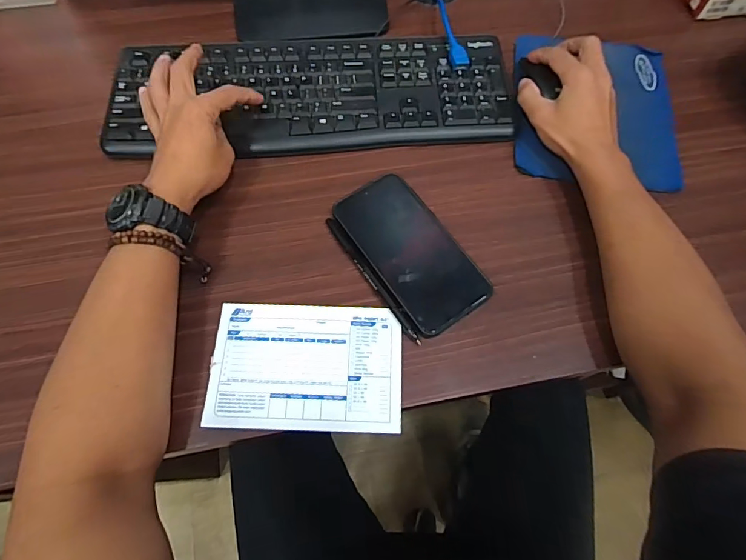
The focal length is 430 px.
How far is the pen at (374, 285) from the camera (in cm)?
39.9
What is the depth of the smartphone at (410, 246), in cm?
40.8
